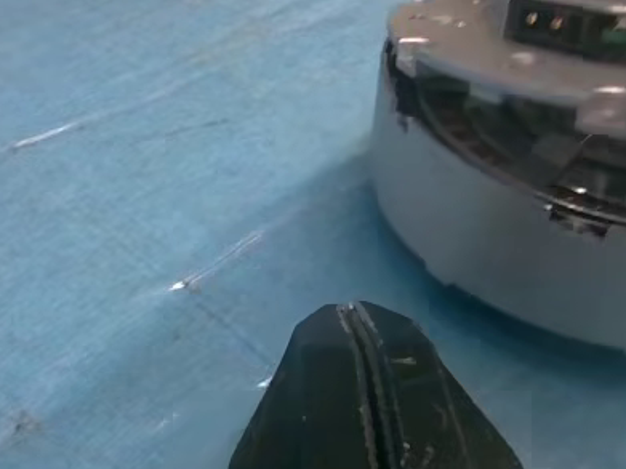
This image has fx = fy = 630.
Input: Could you figure out which of the point at x=218, y=410 and the point at x=180, y=132 is farther away?
Output: The point at x=180, y=132.
Input: Could you estimate how far the point at x=495, y=263 is from the camera?
Output: 10.4 cm.
Input: From the point at x=277, y=434, how far is the point at x=481, y=344?
Output: 6.0 cm.
